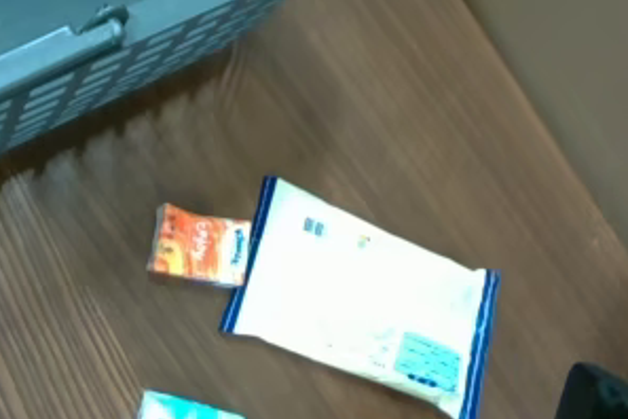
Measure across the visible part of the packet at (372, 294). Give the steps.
Physical size ~ 12.1 cm
Opposite edges: (343, 369), (395, 237)
Apparent size = sqrt((395 - 343)**2 + (369 - 237)**2) = 142 px
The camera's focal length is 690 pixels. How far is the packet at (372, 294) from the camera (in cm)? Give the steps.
Depth = focal length * physical size / apparent size = 690 * 12.1 / 142 = 58.8 cm
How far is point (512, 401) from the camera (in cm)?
61.8
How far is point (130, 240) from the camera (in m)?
0.544
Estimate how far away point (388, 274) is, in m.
0.580
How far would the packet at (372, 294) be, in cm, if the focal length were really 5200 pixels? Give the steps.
Depth = focal length * physical size / apparent size = 5200 * 12.1 / 142 = 443.1 cm
